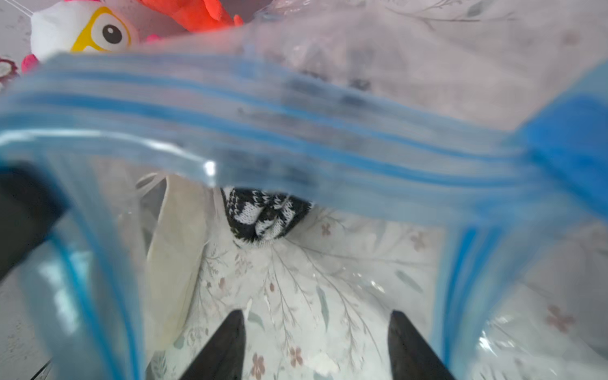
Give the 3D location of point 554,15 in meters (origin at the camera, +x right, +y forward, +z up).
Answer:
(0.197, 0.198, 0.128)

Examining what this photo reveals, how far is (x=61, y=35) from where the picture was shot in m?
0.33

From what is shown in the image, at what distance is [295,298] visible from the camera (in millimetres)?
265

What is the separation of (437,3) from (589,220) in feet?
0.76

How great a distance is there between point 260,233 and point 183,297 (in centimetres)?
16.5

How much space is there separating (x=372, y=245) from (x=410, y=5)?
25.1cm

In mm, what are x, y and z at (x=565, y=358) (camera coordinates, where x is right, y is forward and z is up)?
(141, 145, -84)

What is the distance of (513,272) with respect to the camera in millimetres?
169

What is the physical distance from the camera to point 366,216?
0.24 m

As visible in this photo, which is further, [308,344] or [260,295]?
[260,295]

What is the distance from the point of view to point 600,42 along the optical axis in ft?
0.57

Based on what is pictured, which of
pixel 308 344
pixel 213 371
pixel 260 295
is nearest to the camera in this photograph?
pixel 213 371

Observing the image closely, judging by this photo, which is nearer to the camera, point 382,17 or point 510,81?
point 510,81

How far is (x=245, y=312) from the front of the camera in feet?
0.99

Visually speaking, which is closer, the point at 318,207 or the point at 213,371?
the point at 213,371

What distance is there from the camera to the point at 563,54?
7.33 inches

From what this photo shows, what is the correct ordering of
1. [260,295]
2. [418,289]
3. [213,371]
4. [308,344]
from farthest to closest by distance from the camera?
[260,295] > [308,344] > [418,289] > [213,371]

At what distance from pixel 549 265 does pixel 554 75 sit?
12.8 centimetres

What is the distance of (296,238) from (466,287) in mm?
157

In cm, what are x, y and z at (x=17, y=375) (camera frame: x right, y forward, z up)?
(-53.0, 55.1, -31.9)

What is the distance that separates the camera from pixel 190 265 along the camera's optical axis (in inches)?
14.08

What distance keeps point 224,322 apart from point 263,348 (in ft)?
0.69

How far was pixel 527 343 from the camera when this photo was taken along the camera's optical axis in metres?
0.16
